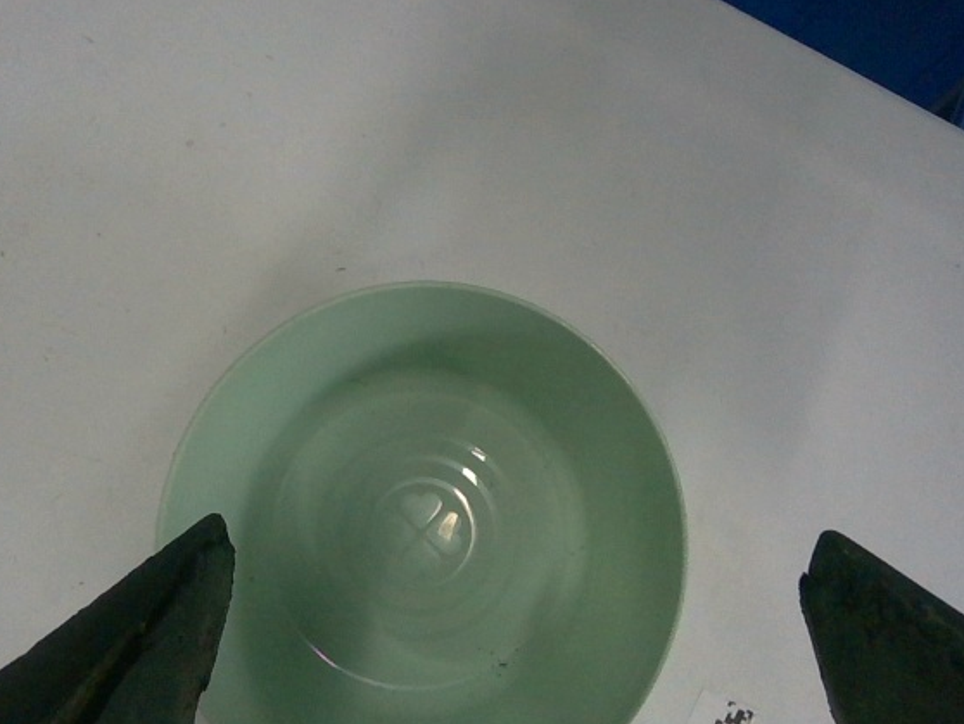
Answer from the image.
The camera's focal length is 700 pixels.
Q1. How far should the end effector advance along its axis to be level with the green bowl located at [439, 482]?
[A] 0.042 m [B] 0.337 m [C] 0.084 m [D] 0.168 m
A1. C

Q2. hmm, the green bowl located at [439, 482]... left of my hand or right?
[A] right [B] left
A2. B

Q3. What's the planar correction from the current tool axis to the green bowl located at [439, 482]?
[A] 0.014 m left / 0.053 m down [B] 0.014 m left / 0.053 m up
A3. A

